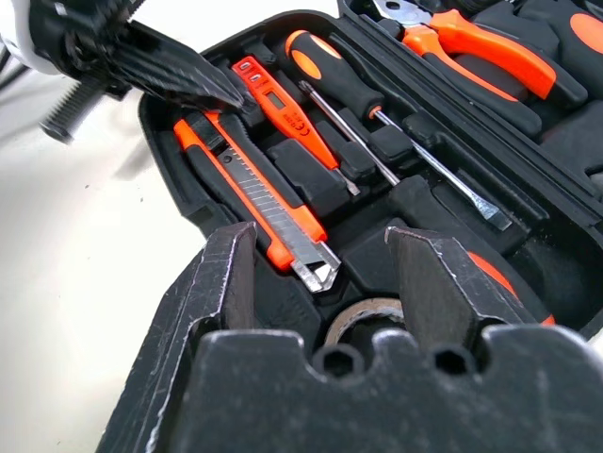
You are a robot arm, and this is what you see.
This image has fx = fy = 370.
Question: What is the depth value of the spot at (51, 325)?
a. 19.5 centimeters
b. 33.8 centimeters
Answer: a

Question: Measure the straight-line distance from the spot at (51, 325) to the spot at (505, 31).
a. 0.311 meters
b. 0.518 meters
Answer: a

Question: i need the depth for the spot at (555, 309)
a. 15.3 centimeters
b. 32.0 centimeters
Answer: a

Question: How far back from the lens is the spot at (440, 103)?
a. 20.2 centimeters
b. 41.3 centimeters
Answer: a

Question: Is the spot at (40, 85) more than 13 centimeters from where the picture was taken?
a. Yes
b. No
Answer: a

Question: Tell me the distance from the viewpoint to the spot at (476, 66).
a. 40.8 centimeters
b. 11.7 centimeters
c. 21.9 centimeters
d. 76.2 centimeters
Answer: c

